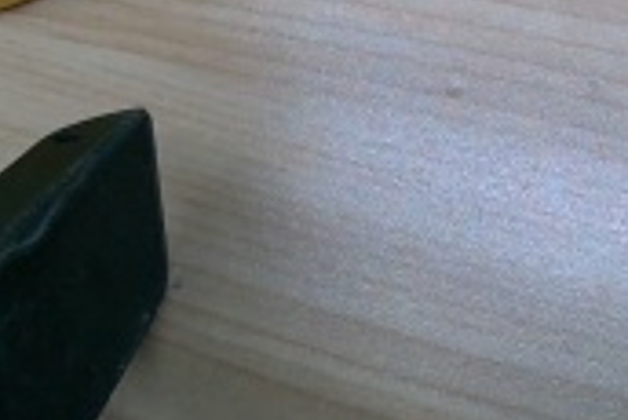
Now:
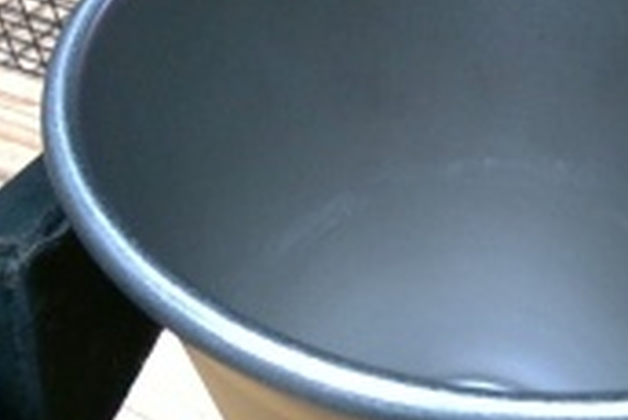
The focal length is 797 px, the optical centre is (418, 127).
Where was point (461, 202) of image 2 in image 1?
out of view
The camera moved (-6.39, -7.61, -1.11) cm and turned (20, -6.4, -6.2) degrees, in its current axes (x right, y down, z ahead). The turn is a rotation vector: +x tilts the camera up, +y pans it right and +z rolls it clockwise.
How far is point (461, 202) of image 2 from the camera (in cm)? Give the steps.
In image 1: out of view, so can't triangulate
Estimated depth ~ 12.5 cm
